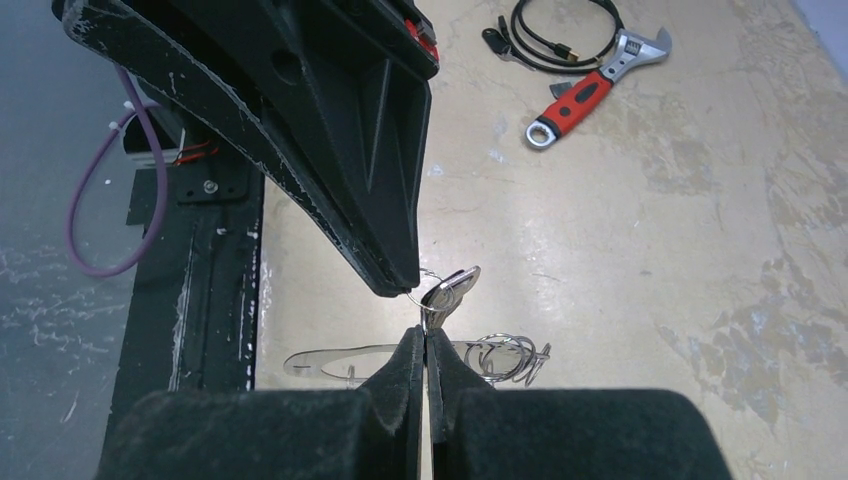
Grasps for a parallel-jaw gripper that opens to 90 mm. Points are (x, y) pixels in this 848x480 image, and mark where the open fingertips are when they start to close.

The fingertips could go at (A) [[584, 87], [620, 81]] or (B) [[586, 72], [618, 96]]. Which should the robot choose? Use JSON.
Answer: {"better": "B", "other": "too_narrow"}

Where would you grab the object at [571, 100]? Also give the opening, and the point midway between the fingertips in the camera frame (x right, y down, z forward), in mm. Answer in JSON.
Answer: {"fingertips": [[578, 69], [623, 101]], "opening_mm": 68, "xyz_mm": [201, -192, 516]}

